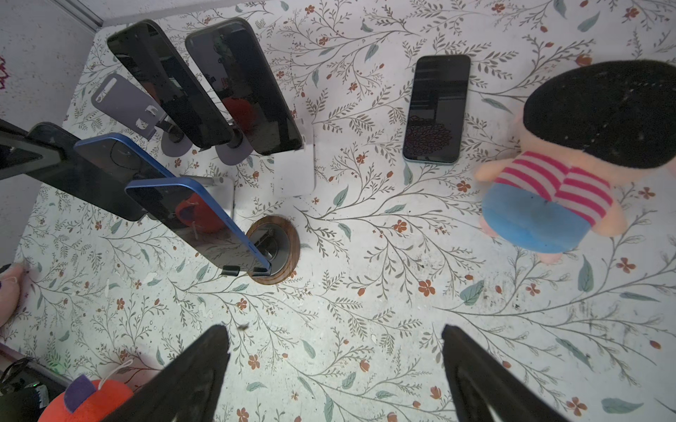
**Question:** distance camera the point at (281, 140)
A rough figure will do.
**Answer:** 12 inches

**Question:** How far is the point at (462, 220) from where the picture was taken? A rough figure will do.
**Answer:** 11 inches

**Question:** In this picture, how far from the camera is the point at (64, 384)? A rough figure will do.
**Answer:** 16 inches

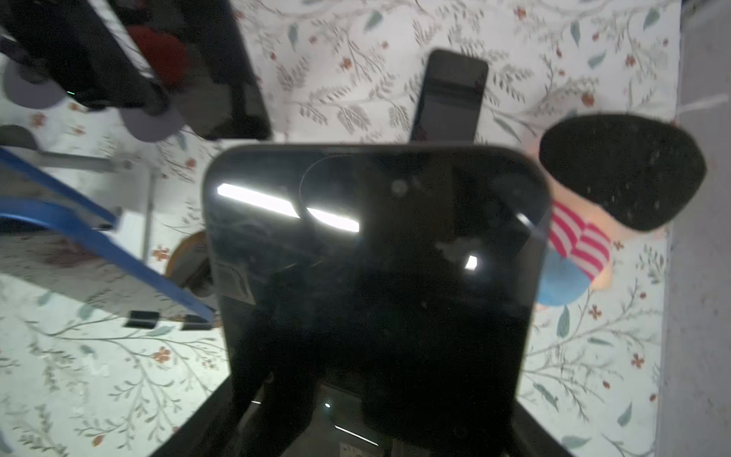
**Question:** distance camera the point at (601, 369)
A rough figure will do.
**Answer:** 11 inches

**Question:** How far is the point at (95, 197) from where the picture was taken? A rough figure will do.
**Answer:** 11 inches

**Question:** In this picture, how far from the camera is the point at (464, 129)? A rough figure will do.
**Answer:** 11 inches

